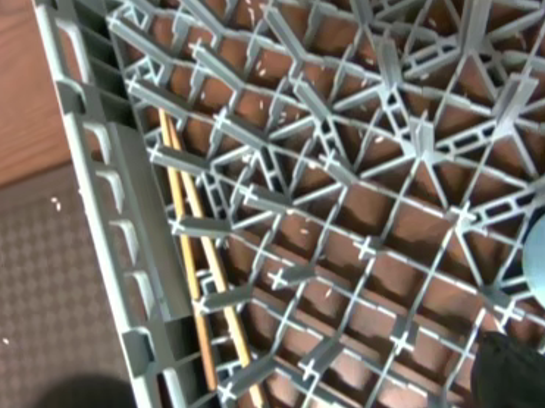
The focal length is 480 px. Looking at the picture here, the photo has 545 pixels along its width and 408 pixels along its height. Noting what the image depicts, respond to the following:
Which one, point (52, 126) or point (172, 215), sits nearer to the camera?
point (172, 215)

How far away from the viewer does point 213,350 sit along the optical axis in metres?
0.367

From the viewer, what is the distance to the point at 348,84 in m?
0.358

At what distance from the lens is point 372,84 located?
352 mm

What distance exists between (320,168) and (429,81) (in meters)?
0.096

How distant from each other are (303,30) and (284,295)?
205 mm

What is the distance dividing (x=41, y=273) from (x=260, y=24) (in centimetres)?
30.6

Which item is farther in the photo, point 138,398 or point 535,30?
point 535,30

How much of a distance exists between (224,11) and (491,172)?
24.3 cm

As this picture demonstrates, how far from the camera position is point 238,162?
1.250ft

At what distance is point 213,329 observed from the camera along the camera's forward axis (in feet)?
1.218

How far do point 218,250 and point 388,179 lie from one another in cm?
13.8

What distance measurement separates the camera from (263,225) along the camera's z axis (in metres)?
0.371

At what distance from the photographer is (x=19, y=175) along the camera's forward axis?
1.535 ft

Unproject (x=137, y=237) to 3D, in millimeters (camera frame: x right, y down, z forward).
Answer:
(-100, 24, 346)

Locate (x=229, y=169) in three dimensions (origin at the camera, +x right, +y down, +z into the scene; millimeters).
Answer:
(-35, -28, 384)

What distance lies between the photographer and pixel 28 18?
0.484 metres

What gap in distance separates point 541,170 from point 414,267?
0.100 meters

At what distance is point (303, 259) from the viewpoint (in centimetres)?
36.3

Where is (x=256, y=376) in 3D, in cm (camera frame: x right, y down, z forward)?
(-1.2, 12.0, 33.1)

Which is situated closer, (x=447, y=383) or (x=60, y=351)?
(x=447, y=383)

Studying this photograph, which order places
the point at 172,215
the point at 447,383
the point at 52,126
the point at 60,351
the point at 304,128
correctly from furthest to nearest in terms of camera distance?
the point at 52,126 → the point at 60,351 → the point at 172,215 → the point at 304,128 → the point at 447,383

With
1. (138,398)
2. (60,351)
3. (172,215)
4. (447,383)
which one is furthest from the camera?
(60,351)
